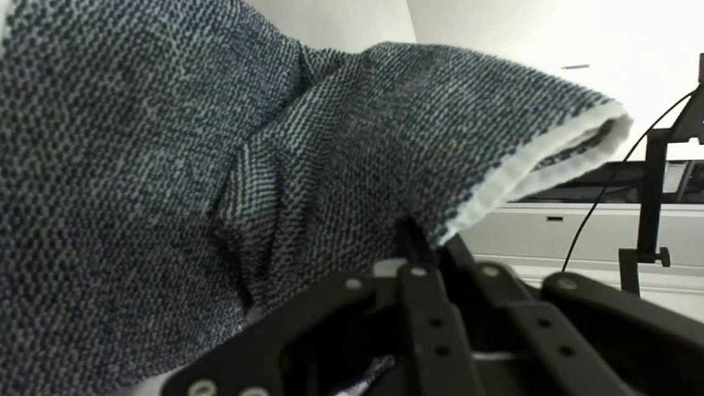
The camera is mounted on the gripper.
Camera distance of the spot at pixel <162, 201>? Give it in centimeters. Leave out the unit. 16.4
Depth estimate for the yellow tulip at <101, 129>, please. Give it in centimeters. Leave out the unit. Not in this picture.
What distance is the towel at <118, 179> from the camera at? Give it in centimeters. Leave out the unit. 15.0
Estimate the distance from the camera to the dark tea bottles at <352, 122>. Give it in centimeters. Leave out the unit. Not visible.
